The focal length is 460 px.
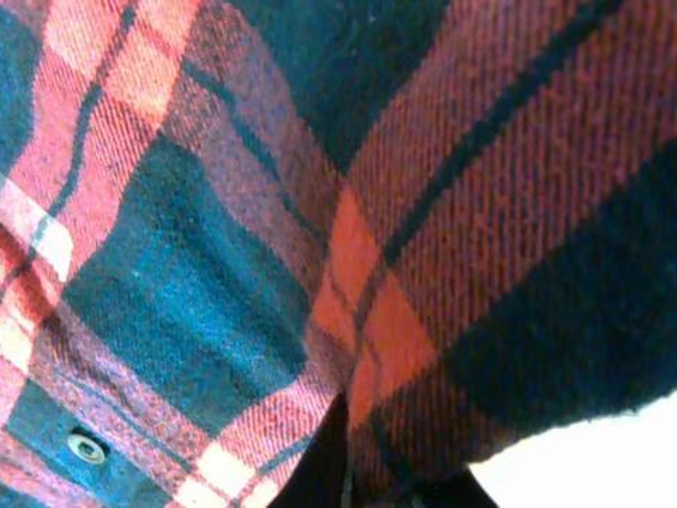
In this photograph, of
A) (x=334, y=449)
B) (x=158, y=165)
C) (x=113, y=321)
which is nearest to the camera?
(x=334, y=449)

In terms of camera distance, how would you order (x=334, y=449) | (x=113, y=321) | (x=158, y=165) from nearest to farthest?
(x=334, y=449)
(x=158, y=165)
(x=113, y=321)

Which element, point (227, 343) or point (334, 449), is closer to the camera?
point (334, 449)

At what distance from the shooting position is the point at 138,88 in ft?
0.309

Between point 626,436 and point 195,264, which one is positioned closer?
point 626,436

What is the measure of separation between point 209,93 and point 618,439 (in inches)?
4.18

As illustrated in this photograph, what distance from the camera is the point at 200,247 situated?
4.20 inches

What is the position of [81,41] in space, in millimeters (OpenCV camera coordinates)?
(-51, -43, 95)

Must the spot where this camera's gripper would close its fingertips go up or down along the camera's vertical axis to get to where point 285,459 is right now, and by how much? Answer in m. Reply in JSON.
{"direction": "down", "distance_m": 0.019}

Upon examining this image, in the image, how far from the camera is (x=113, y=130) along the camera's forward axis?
10.0 centimetres

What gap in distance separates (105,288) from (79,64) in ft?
0.175

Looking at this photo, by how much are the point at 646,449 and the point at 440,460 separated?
49mm

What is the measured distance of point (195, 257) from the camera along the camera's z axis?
0.351 feet

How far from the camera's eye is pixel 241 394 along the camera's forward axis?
0.118m

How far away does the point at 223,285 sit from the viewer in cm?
10.9

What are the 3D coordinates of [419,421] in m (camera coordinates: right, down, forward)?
(0.013, 0.026, 0.070)

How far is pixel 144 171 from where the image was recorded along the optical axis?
0.332 feet

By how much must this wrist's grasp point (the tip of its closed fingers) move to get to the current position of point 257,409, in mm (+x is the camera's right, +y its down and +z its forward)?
(-26, 5, 22)

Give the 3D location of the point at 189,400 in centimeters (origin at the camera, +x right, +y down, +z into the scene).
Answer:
(-3.9, 3.9, 12.4)

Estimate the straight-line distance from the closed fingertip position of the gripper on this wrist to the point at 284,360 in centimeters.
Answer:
2.5

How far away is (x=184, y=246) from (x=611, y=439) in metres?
0.100

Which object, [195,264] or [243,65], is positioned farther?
[195,264]

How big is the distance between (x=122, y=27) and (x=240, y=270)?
2.10 inches

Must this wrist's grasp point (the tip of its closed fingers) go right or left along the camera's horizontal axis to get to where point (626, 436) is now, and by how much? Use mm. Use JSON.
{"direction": "right", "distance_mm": 52}

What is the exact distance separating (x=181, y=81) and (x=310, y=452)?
7.2cm

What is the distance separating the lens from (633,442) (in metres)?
0.086

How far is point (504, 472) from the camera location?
10.2 centimetres
